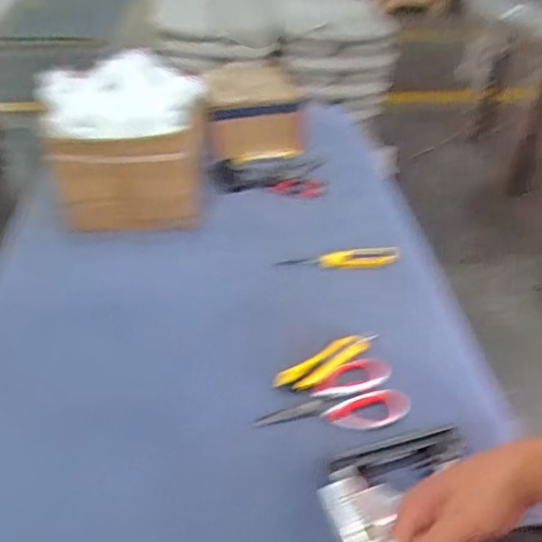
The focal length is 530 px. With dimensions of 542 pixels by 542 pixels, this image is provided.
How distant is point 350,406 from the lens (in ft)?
2.317

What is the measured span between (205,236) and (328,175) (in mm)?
293

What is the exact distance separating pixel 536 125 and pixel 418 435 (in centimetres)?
235.9

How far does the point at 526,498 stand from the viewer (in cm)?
38.6

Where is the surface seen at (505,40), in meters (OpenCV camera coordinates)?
(1.054, -1.037, 2.376)

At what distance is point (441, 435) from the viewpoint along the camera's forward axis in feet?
2.177

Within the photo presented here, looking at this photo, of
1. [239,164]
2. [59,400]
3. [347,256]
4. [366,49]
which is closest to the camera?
[59,400]

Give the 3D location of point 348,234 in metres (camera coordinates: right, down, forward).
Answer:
(0.179, -0.084, 1.217)

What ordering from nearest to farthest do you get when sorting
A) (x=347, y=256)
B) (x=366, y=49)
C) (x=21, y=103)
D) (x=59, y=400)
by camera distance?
(x=59, y=400) < (x=347, y=256) < (x=366, y=49) < (x=21, y=103)

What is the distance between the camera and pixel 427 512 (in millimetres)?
391

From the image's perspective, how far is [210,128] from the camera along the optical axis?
126.7cm

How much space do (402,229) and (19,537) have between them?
0.946 m

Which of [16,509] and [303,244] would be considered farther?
[303,244]

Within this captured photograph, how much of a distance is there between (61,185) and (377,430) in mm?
670

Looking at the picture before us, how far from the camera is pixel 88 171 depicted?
35.55 inches

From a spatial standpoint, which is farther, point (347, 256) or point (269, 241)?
point (269, 241)

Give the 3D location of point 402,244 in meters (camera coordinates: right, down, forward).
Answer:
(0.303, -0.061, 1.219)

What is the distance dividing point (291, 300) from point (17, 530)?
1.842ft

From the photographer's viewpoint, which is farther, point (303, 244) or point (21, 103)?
point (21, 103)

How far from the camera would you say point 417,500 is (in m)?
0.396

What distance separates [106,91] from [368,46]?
1.398 metres

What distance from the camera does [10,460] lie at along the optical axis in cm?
80.0

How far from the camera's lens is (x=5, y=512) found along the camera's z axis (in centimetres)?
78.4
